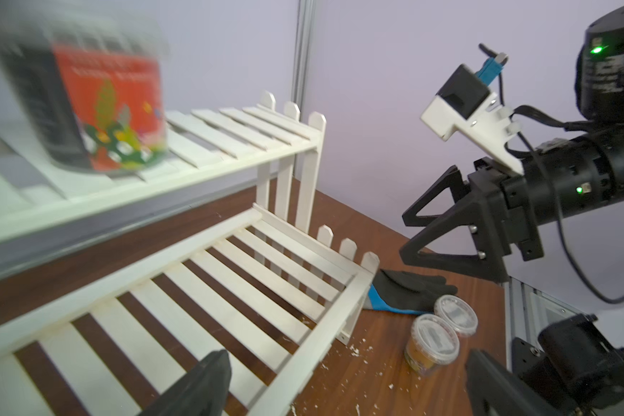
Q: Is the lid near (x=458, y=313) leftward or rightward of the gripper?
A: right
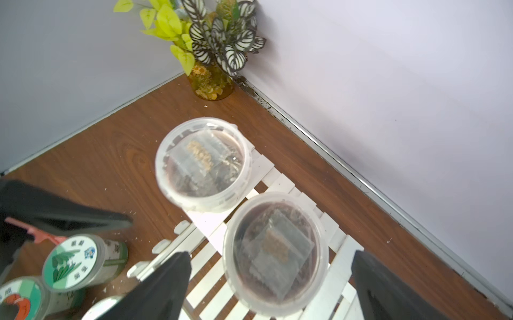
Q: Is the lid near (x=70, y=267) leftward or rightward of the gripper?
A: left
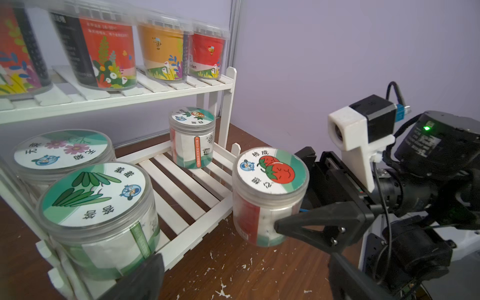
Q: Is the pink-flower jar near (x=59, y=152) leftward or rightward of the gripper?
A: left
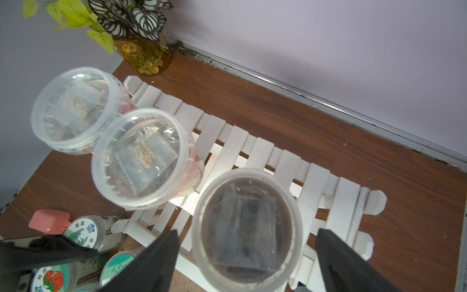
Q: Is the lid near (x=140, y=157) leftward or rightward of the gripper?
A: left
